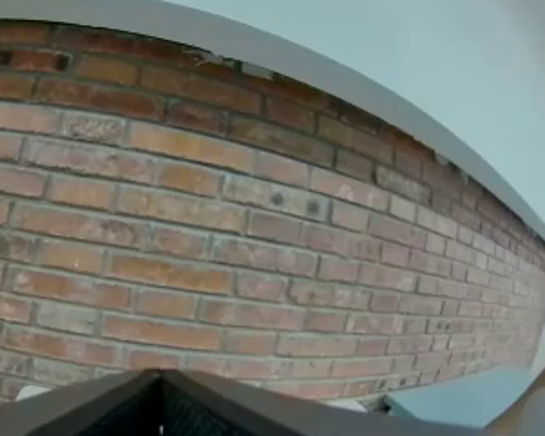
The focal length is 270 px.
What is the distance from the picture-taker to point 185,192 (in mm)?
467

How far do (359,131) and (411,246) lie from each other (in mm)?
335

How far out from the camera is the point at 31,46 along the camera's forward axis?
0.32 metres

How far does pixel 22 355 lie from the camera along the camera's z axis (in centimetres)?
31.4

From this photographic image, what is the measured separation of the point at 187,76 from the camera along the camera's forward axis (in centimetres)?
46.5

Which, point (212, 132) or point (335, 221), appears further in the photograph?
point (335, 221)

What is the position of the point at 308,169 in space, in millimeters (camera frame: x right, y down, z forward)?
(76, -100, 589)

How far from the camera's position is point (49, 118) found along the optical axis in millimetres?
346

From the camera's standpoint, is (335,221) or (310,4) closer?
(310,4)

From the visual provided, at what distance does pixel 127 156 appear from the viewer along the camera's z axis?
41.5cm

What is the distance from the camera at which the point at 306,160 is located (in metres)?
0.59

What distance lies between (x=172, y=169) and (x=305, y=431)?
0.46 metres

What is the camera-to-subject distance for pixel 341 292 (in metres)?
0.64

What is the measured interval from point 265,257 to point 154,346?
10.76 inches

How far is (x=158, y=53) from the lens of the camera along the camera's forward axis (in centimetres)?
43.8

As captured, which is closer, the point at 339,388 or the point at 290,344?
the point at 290,344

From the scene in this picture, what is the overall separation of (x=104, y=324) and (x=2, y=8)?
0.59m

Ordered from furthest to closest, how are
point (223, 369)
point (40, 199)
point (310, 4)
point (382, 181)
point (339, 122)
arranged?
point (382, 181) > point (339, 122) > point (223, 369) > point (310, 4) > point (40, 199)

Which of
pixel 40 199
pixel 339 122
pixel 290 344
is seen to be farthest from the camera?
pixel 339 122

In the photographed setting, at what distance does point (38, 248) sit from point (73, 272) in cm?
7.4

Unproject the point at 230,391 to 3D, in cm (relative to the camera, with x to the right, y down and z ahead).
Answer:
(-1.0, 5.6, 8.0)

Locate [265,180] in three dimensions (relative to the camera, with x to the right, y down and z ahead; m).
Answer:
(-0.012, -0.073, 0.542)

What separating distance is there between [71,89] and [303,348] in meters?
0.70
